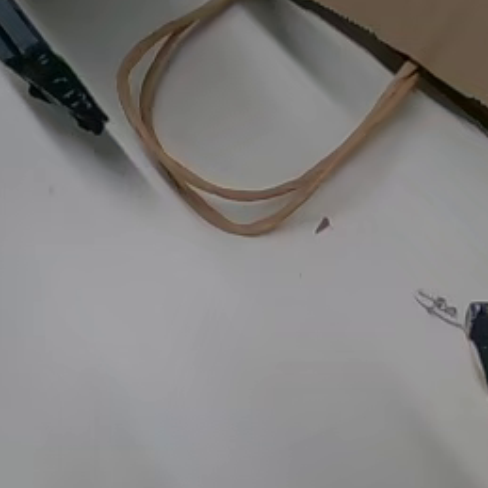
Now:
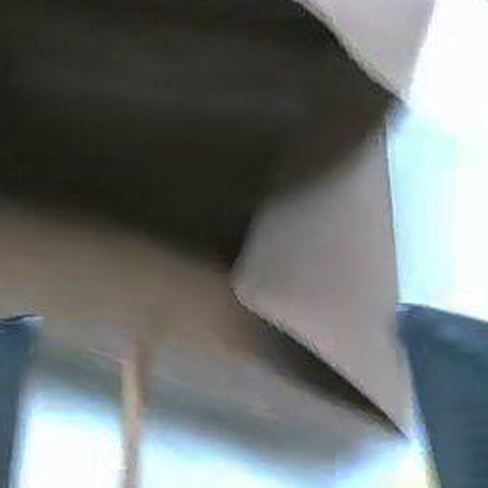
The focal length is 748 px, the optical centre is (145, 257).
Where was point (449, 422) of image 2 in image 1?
on the gripper
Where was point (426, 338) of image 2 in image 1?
on the gripper
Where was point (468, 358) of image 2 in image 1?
on the gripper
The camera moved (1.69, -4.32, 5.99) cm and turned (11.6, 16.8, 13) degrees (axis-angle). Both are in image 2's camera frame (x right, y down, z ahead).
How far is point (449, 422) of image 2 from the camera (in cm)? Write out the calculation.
Same point in image 1: it moves with the camera, so can't triangulate
Depth ≈ 8.8 cm
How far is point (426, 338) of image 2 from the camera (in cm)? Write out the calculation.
Same point in image 1: it moves with the camera, so can't triangulate
Depth ≈ 9.4 cm
